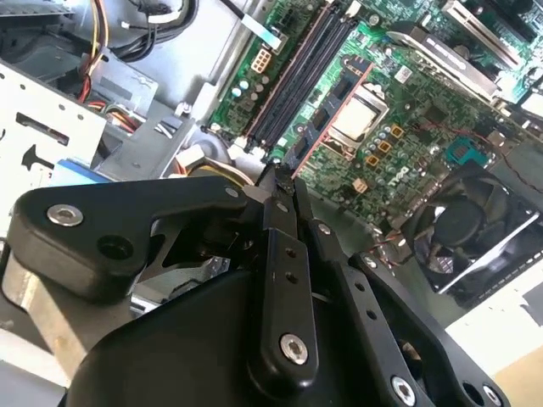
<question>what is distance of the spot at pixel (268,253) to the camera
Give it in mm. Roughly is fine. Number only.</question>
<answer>88</answer>
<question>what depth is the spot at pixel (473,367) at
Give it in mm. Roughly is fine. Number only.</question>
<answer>84</answer>
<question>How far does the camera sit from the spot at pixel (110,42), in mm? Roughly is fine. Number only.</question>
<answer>309</answer>
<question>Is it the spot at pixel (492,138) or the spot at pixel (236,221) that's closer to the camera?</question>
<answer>spot at pixel (236,221)</answer>
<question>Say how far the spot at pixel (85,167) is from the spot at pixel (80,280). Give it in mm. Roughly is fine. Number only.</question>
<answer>158</answer>
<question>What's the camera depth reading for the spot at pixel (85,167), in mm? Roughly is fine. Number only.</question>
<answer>199</answer>
